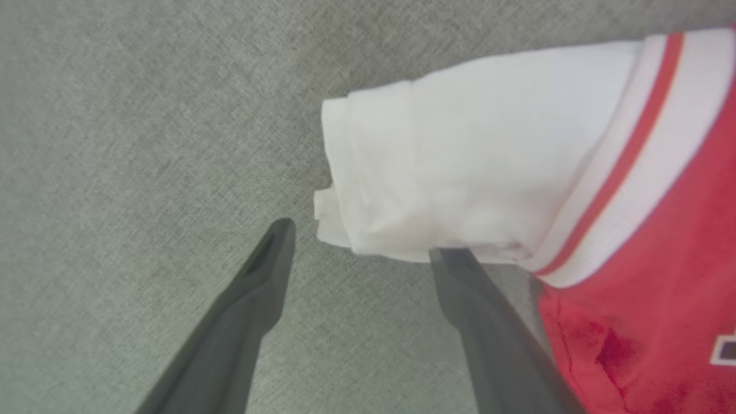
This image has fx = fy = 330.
**Give me the range from the camera to the spot at pixel <226, 84>. Give it in centimetres.**
Roughly 11.9 centimetres

**Find the distance between the white sleeve seen at <459, 158> and the camera. Give it in centimetres.**
Roughly 8.6 centimetres

**The spot at pixel <54, 223> is how far from the camera (centimetres)?**
Roughly 14.4 centimetres

**From this vantage point, how far off is the spot at pixel <494, 223> (centimetres)?**
Roughly 8.9 centimetres

**What's the as-the-crow-flies distance from the white sleeve seen at <459, 158> to the spot at pixel <610, 153> (centimetres)?**
Roughly 3.6 centimetres

